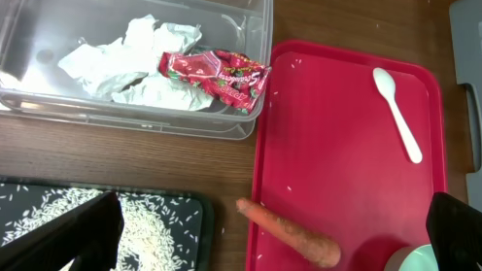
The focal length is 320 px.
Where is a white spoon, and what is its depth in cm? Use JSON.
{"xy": [386, 84], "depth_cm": 49.2}
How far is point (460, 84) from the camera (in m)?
0.546
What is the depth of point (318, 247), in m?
0.379
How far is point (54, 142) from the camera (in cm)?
36.1
